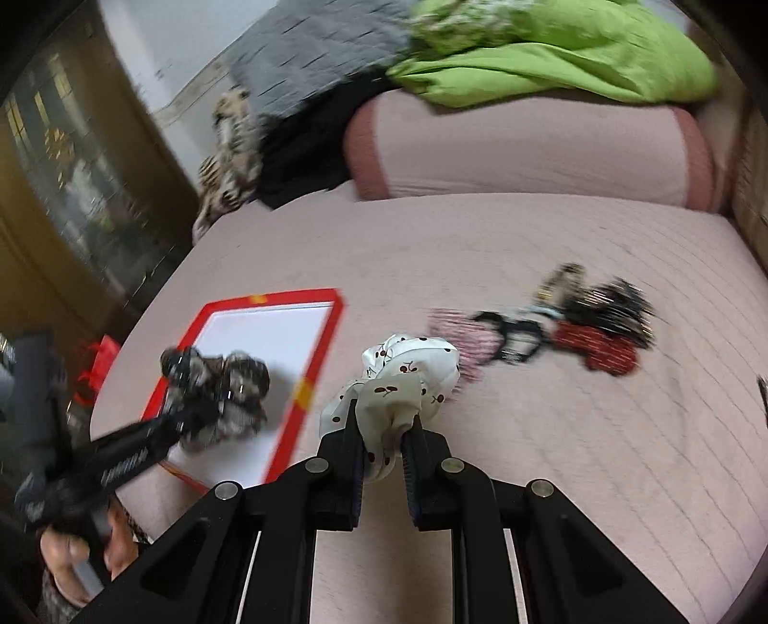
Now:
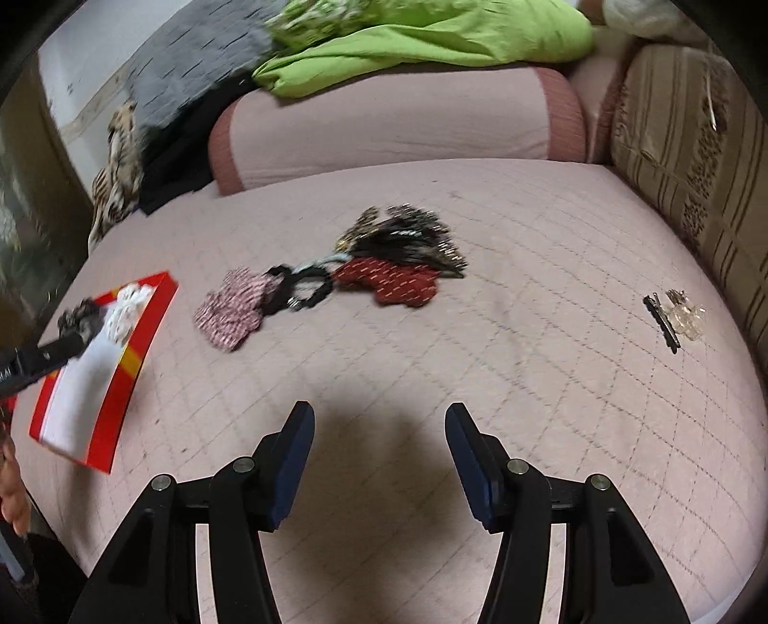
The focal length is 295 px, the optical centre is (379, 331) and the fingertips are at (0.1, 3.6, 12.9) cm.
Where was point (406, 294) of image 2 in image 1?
[613, 364]
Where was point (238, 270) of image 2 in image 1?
[445, 312]
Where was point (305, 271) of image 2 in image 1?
[518, 323]
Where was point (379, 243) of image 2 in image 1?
[597, 312]
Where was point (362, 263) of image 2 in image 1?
[578, 327]
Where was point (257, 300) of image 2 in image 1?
[485, 356]
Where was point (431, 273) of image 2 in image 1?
[630, 345]
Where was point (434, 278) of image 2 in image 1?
[632, 350]
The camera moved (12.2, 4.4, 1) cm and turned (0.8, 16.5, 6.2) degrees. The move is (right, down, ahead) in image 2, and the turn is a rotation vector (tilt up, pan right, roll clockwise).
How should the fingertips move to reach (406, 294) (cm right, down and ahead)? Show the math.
Match in image 1: (613, 364)
Lens distortion: too large to triangulate
Estimated depth ≈ 23.6 cm
Right of the camera = (x - centre x) · depth / focal length = (406 - 379) · 23.6 / 295 = 2.2 cm
Down from the camera = (y - centre y) · depth / focal length = (294 - 331) · 23.6 / 295 = -3.0 cm
From the fingertips = (right, down, depth) - fingertips = (2.2, -3.0, 23.6) - (0.1, 3.6, 12.9) = (2.1, -6.6, 10.7) cm
Between the fingers? no
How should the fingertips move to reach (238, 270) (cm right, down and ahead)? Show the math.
Match in image 1: (445, 312)
Lens distortion: too large to triangulate
Estimated depth ≈ 26.5 cm
Right of the camera ≈ -14.0 cm
Down from the camera ≈ -6.0 cm
From the fingertips = (right, down, depth) - fingertips = (-14.0, -6.0, 26.5) - (0.1, 3.6, 12.9) = (-14.1, -9.6, 13.6) cm
Between the fingers? no
